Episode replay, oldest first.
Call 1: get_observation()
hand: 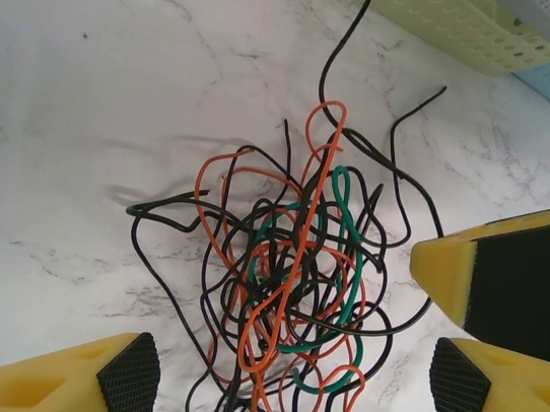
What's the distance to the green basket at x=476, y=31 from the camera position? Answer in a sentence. The green basket at x=476, y=31 is at a depth of 268 mm.
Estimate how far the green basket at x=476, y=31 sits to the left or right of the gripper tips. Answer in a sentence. Taken left-right from the claw, the green basket at x=476, y=31 is located 121 mm right.
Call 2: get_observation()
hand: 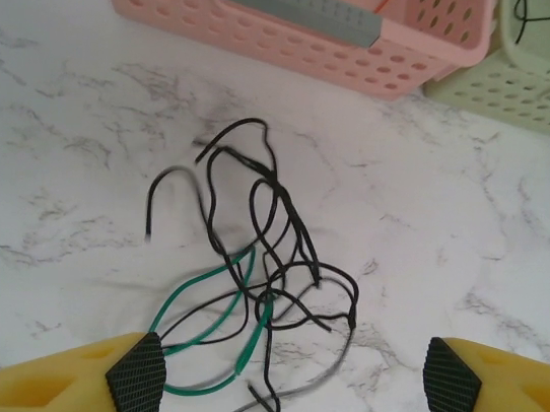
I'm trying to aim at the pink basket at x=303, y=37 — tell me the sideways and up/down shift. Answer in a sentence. Aiming the tool tip at the pink basket at x=303, y=37 without moving forward requires 2 mm right and 61 mm up.
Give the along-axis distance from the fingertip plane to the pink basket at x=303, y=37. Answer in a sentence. The approach-axis offset between the TCP and the pink basket at x=303, y=37 is 175 mm.
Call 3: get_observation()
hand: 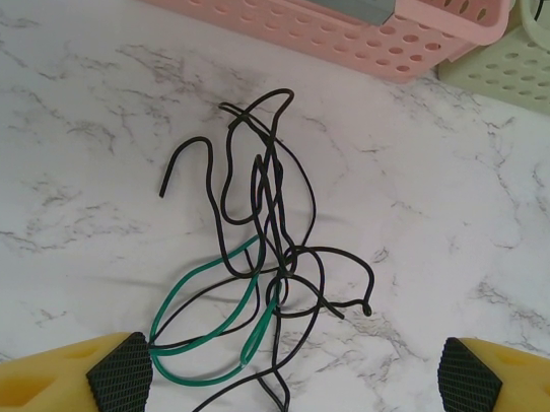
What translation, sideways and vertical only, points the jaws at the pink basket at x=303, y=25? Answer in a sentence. Lining up the fingers on the pink basket at x=303, y=25 means moving them 2 mm right and 66 mm up.
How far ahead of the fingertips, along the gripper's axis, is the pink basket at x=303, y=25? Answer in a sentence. The pink basket at x=303, y=25 lies ahead of the gripper tips, along the gripper axis, by 182 mm.
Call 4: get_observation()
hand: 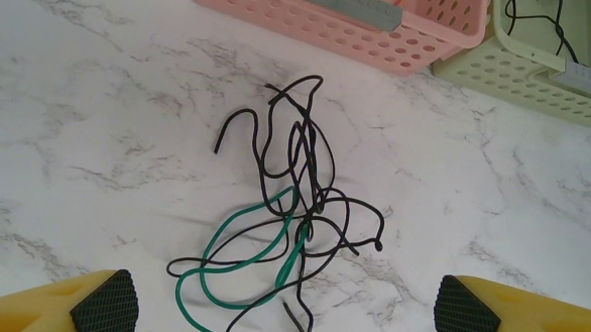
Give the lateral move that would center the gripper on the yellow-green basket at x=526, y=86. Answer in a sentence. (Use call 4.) The lateral offset of the yellow-green basket at x=526, y=86 from the gripper fingertips is 203 mm right.
